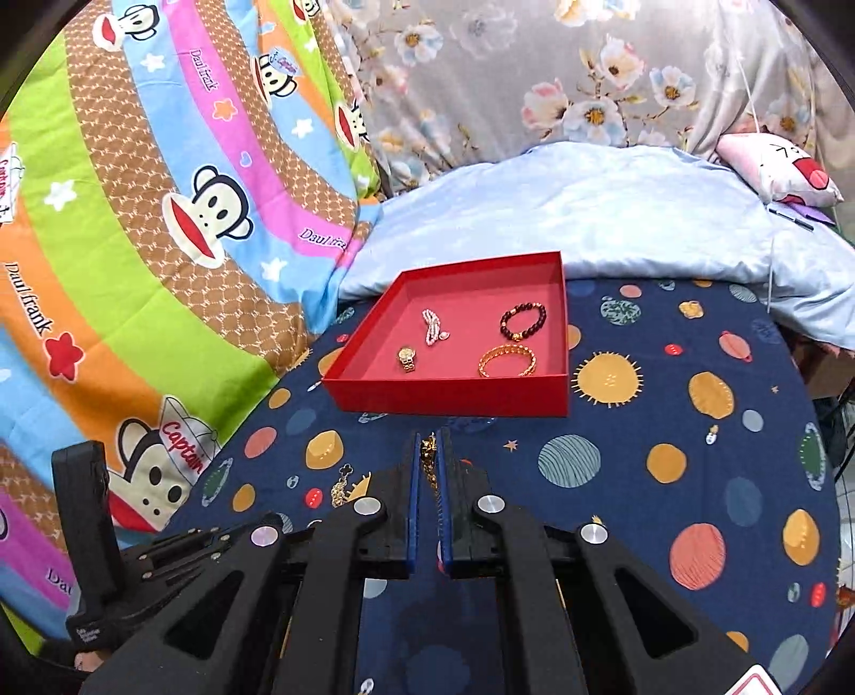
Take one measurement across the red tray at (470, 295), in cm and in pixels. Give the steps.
Actual span: about 25.0 cm
Edges: (349, 339), (566, 333)
Apparent span = sqrt((566 - 349)^2 + (339 - 333)^2) = 217 px
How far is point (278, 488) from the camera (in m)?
0.295
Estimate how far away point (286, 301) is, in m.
0.548
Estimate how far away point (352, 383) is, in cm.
31.5
